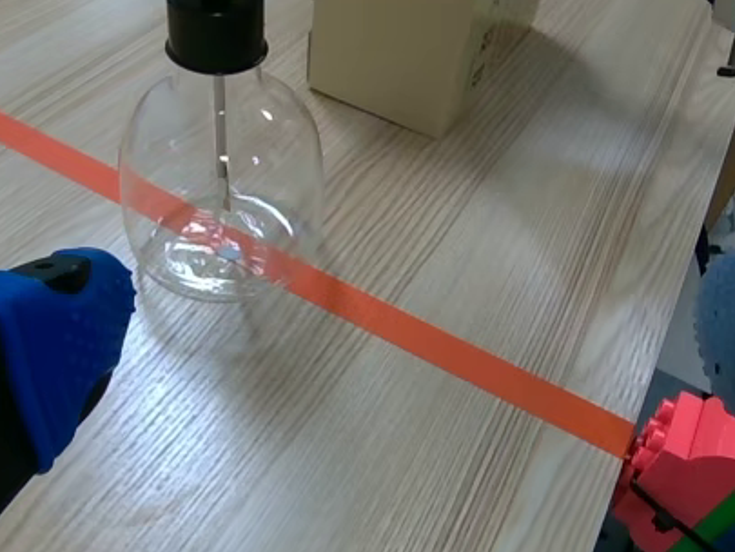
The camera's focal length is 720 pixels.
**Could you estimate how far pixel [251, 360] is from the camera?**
Depth: 12.7 in.

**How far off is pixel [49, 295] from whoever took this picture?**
3.5 in.

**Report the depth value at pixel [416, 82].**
Somewhere near 16.5 in.

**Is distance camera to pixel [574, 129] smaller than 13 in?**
No.

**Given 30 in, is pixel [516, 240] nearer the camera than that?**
Yes.

